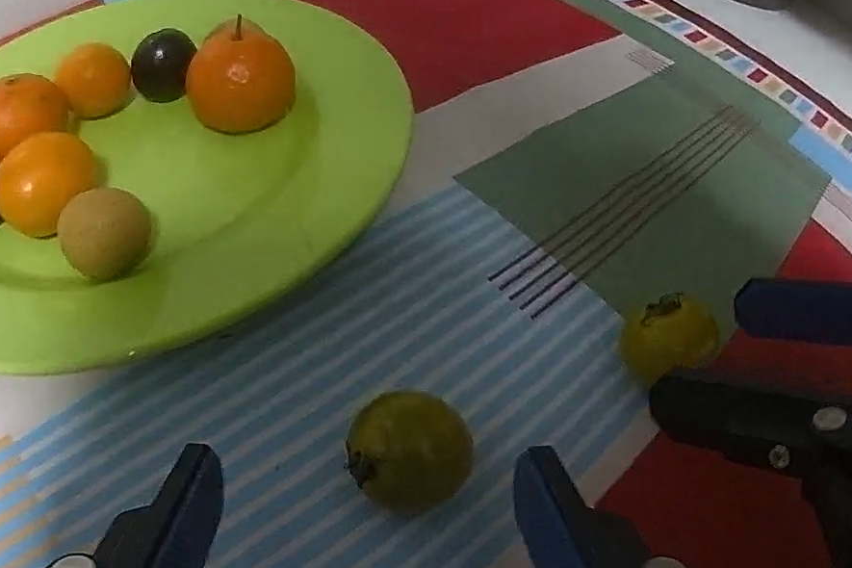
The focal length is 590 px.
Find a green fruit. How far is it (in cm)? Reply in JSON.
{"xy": [411, 449], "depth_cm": 12.2}
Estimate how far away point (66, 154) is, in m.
0.166
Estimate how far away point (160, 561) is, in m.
0.079
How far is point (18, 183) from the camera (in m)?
0.157
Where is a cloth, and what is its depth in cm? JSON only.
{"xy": [645, 192], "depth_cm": 21.1}
